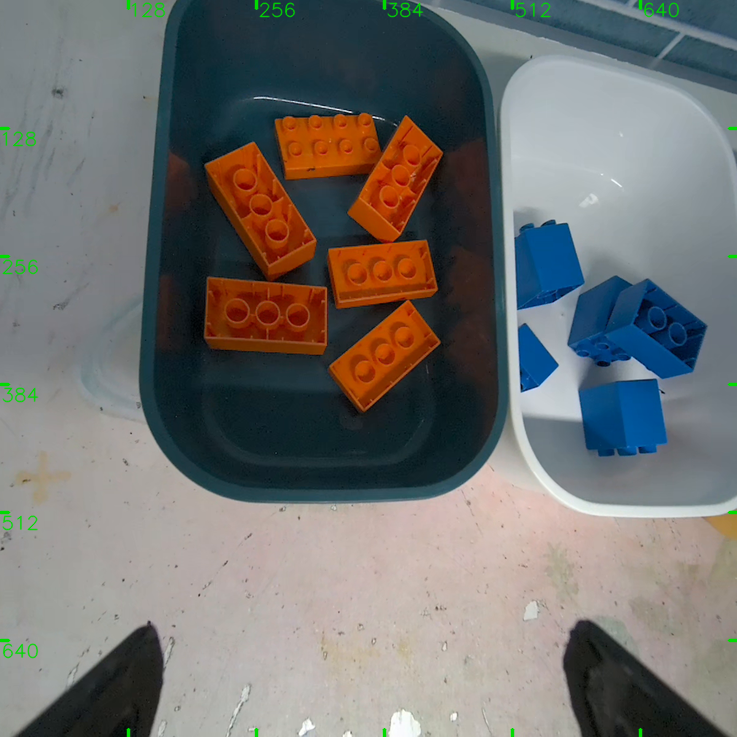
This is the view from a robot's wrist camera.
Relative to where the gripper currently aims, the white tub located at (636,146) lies 19.3 cm right and 10.4 cm up.
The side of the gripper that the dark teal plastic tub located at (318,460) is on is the left.
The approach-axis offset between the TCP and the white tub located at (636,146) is 26.3 cm.
